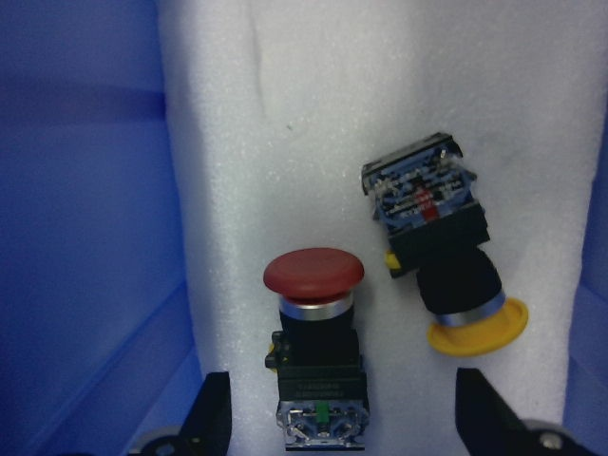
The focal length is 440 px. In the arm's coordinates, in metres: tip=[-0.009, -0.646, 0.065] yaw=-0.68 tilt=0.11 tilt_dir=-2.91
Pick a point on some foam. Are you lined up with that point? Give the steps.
Foam: pixel (290, 92)
Spot straight below the gripper: (340, 352)
Gap right in the image ≈ -0.021 m
Gap up in the image ≈ 0.109 m
Image right, in the arm's axes = (cos(yaw), sin(yaw)) = (cos(-0.68), sin(-0.68)) = (0.778, -0.629)
Image up, in the arm's axes = (-sin(yaw), cos(yaw)) = (0.629, 0.778)
Move = gap right · image right + gap up · image up = -0.021 · (0.778, -0.629) + 0.109 · (0.629, 0.778) = (0.052, 0.098) m
Target = tip + move = (-0.009, -0.646) + (0.052, 0.098) = (0.043, -0.548) m
Length of the move = √(0.052² + 0.098²) = 0.111 m
Lined up (within 0.02 m)? 0.111 ≥ 0.02, so no
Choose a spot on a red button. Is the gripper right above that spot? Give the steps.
Red button: pixel (309, 273)
Spot straight below the gripper: (340, 352)
Gap right in the image ≈ -0.012 m
Gap up in the image ≈ 0.034 m
Image right, in the arm's axes = (cos(yaw), sin(yaw)) = (cos(-0.68), sin(-0.68)) = (0.778, -0.629)
Image up, in the arm's axes = (-sin(yaw), cos(yaw)) = (0.629, 0.778)
Move = gap right · image right + gap up · image up = -0.012 · (0.778, -0.629) + 0.034 · (0.629, 0.778) = (0.012, 0.034) m
Target = tip + move = (-0.009, -0.646) + (0.012, 0.034) = (0.003, -0.612) m
Length of the move = √(0.012² + 0.034²) = 0.036 m
Lined up (within 0.02 m)? 0.036 ≥ 0.02, so no
